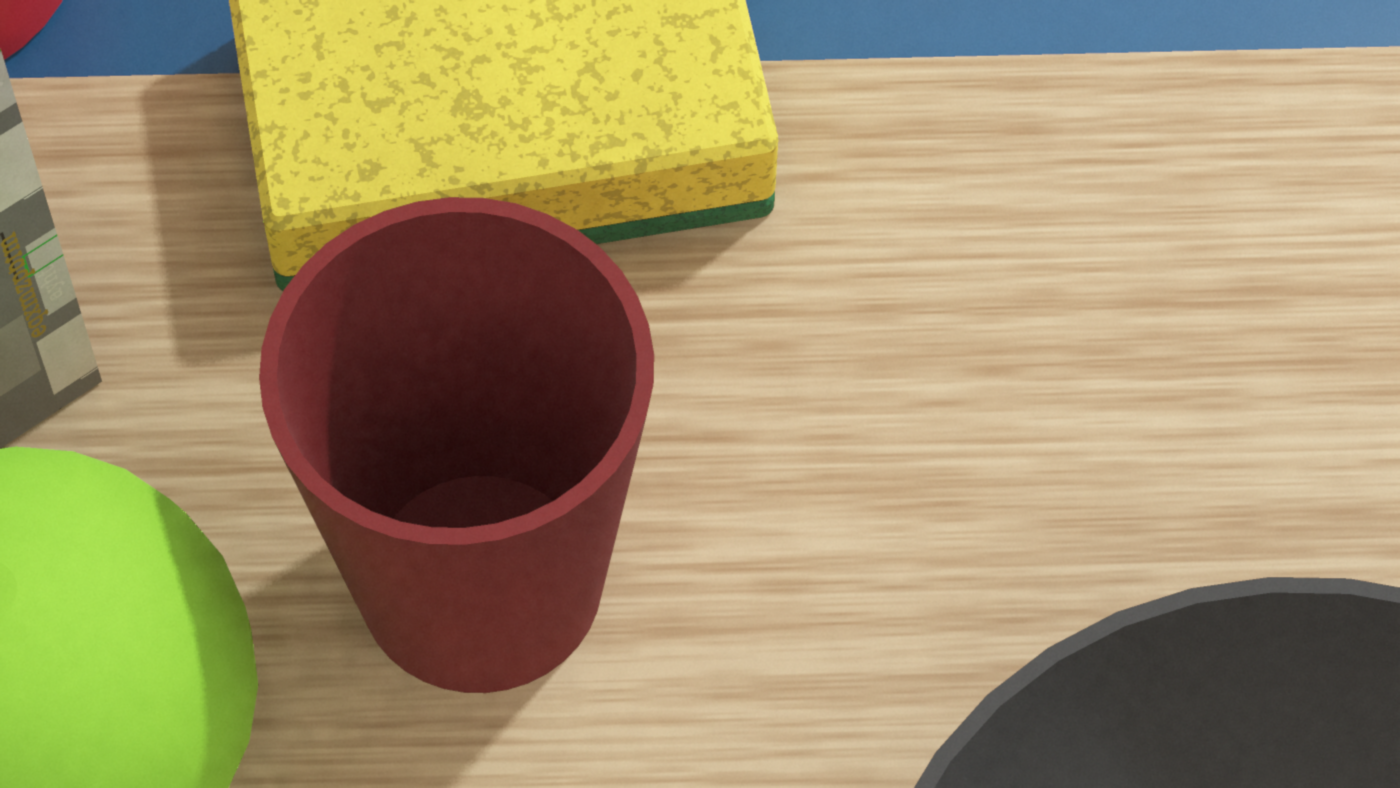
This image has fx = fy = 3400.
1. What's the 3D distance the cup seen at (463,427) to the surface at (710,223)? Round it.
8 cm
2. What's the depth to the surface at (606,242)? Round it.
68 cm
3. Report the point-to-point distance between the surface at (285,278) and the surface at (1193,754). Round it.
20 cm
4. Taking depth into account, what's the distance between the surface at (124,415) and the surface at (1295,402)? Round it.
23 cm
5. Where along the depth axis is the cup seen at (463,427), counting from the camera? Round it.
64 cm
